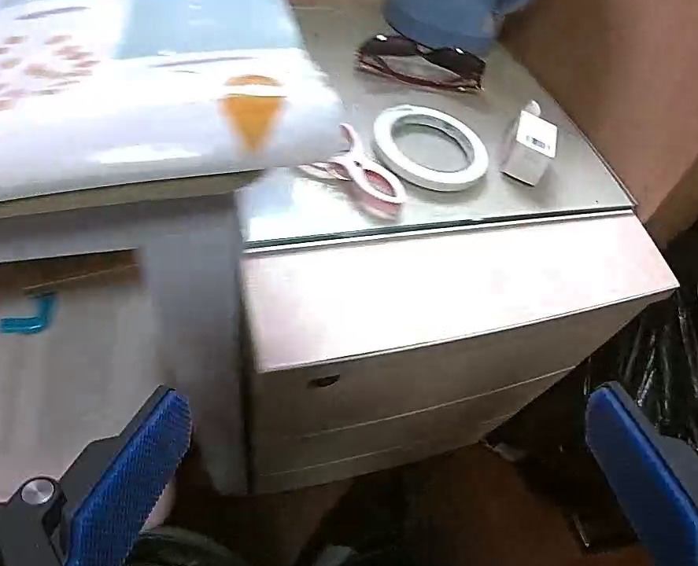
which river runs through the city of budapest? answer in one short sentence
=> the danube runs through budapest.
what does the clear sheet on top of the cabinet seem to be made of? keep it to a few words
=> glass, by the look of it
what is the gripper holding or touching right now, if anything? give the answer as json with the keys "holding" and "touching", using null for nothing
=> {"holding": null, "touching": null}
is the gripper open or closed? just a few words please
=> wide open
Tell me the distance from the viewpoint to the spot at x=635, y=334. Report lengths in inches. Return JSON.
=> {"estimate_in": 20.8}
